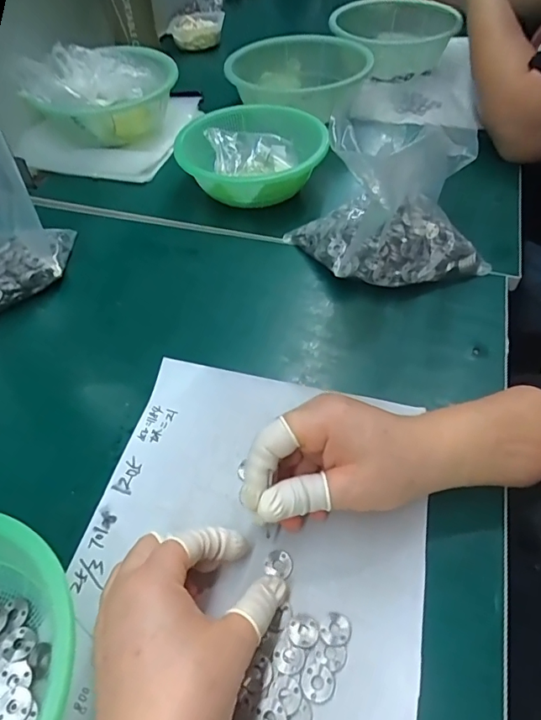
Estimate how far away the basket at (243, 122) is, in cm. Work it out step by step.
Edges: (173, 152), (327, 152)
True size ≈ 17.3 cm
Size in the image = 327 − 173 = 154 px
Focal length ≈ 470 px
Distance = focal length × true size ÷ size in the image = 470 × 17.3 ÷ 154 = 52.8 cm
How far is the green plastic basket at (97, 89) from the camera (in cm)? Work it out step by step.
Edges: (17, 73), (178, 78)
True size ≈ 20.9 cm
Size in the image = √((178 − 17)² + (78 − 73)²) = 161 px
Distance = focal length × true size ÷ size in the image = 470 × 20.9 ÷ 161 = 61.0 cm
